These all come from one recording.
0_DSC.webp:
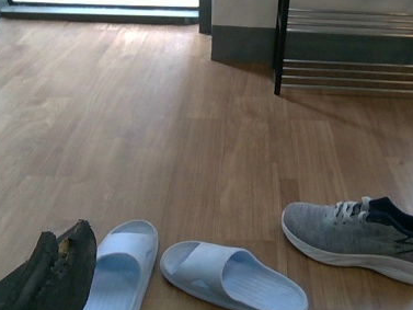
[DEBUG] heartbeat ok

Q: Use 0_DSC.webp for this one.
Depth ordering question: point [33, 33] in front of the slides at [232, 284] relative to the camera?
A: No
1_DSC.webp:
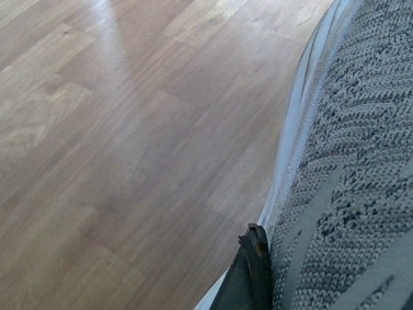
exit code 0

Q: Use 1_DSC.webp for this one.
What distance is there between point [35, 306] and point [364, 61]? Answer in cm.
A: Approximately 66.2 centimetres
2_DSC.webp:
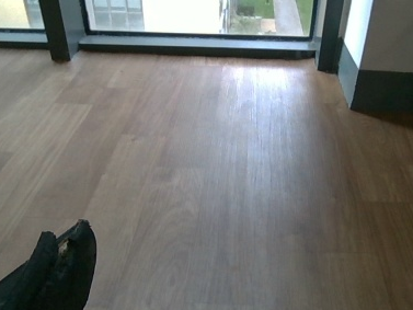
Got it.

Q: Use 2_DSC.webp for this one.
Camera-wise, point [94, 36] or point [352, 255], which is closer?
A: Point [352, 255]
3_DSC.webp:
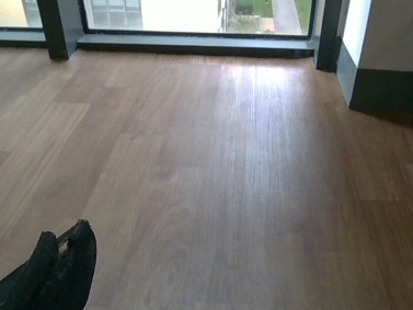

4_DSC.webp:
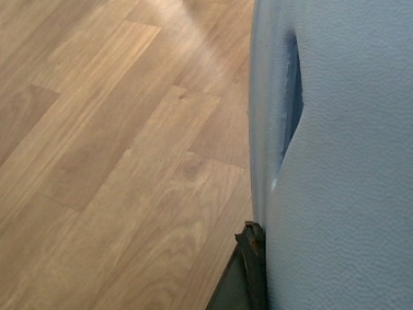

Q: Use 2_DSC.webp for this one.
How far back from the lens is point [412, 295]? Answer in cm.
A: Approximately 63.3 centimetres
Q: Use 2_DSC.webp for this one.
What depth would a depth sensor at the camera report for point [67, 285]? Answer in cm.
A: Approximately 8.6 centimetres
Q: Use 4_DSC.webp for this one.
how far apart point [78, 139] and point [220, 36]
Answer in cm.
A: Approximately 38.6 centimetres
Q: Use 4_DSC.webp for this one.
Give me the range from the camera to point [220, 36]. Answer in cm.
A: Approximately 98.6 centimetres
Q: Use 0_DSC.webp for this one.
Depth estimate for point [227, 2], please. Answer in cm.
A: Approximately 136.0 centimetres
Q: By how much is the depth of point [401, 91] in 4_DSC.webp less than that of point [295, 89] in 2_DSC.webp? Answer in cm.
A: 116.1 centimetres
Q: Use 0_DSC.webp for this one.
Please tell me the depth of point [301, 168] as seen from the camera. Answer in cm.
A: Approximately 92.2 centimetres
